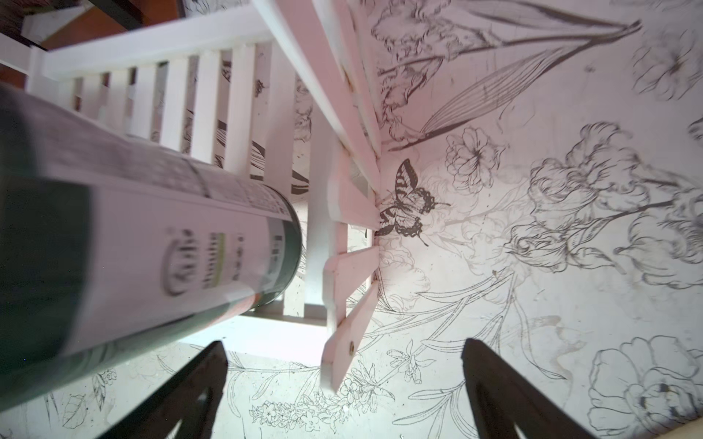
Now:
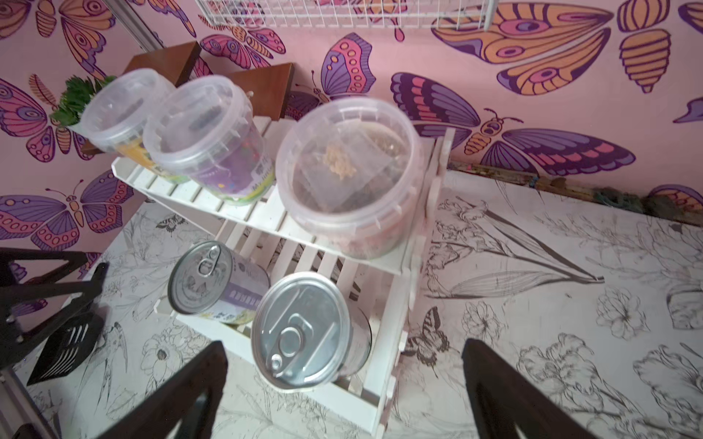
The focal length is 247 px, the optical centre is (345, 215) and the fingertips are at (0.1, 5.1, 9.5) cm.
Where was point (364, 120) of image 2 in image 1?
out of view
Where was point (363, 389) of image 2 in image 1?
[305, 306]
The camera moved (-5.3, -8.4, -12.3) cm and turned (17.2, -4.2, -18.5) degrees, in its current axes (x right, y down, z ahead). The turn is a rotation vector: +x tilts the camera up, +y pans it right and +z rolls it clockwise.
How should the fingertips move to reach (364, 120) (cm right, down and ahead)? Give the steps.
Same point in image 1: out of view, so can't triangulate
Estimated depth ≈ 12.6 cm
Right of the camera ≈ 0.9 cm
Down from the camera ≈ -4.5 cm
Offset = (right, down, depth) - fingertips = (0.9, -4.5, 12.6) - (0.1, 5.1, 9.5) = (0.8, -9.6, 3.1) cm
Between the fingers? no
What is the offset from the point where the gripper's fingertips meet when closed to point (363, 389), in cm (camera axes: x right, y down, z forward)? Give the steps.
Same point in image 1: (305, 306)
Lens distortion: small
Corrected for the turn = (305, 306) rotated by (-17.2, 4.2, 18.5) degrees = (274, 382)
Shift in x = 274 - 363 = -89 px
Pixels from centre = 274 - 345 = -71 px
Depth = (focal length × move right - pixels from centre × move ahead) / shift = (247 × (-5.3) - (-71) × (-12.3)) / (-89) = (-1309.1 - 873.3) / (-89) = -2182.4 / (-89) = 24.5 cm
Right of the camera ≈ 1.7 cm
Down from the camera ≈ 16.1 cm
Offset = (right, down, depth) - fingertips = (1.7, 16.1, 24.5) - (0.1, 5.1, 9.5) = (1.6, 11.0, 15.0) cm
Between the fingers? no
